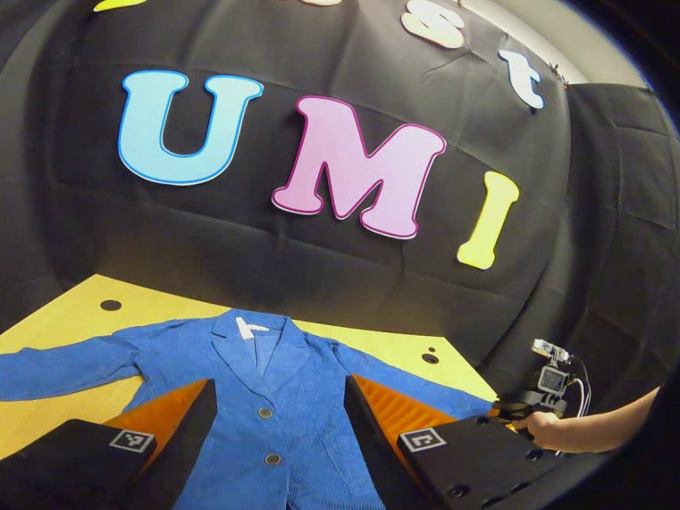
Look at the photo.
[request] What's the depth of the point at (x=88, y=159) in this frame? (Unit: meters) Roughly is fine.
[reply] approx. 0.40 m
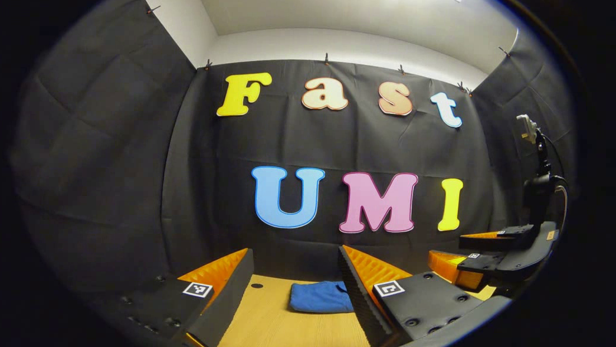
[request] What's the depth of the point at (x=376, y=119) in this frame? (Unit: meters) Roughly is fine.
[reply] approx. 0.79 m
